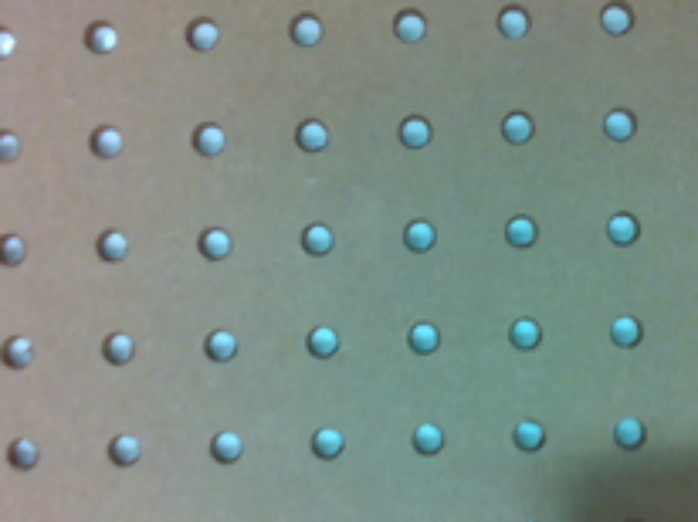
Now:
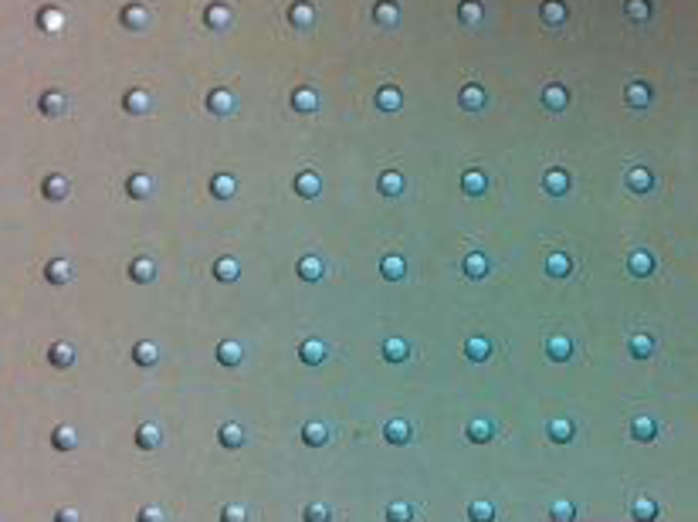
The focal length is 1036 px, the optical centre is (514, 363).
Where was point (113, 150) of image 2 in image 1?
[80, 203]
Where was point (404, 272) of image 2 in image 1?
[438, 345]
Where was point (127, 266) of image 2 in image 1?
[100, 344]
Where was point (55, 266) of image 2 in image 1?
[14, 345]
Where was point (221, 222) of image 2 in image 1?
[214, 287]
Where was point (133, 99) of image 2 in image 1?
[104, 140]
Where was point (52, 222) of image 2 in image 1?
[9, 292]
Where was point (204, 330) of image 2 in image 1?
[196, 420]
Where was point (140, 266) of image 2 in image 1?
[116, 343]
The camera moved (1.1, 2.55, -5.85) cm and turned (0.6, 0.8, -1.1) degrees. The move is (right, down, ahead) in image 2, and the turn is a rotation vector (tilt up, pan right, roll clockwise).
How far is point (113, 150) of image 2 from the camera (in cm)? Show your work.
Match in image 1: (80, 203)
Lens distortion: small
With the camera's turn undone = (80, 203) rotated by (-0.6, -0.8, 1.1) degrees = (67, 205)
Shift in y = 205 - 150 = 55 px
Pixels from centre = 205 - 363 = -158 px
Depth = (focal length * move down - pixels from centre * move ahead) / shift = (1036 * 2.55 - (-158) * (-5.85)) / 55 = (2641.8 - 924.3) / 55 = 1717.5 / 55 = 31.2 cm
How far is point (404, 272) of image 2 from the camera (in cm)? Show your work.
Match in image 1: (438, 345)
Lens distortion: small
With the camera's turn undone = (438, 345) rotated by (-0.6, -0.8, 1.1) degrees = (424, 354)
Shift in y = 354 - 272 = 82 px
Pixels from centre = 354 - 363 = -9 px
Depth = (focal length * move down - pixels from centre * move ahead) / shift = (1036 * 2.55 - (-9) * (-5.85)) / 82 = (2641.8 - 52.65) / 82 = 2589.15 / 82 = 31.6 cm
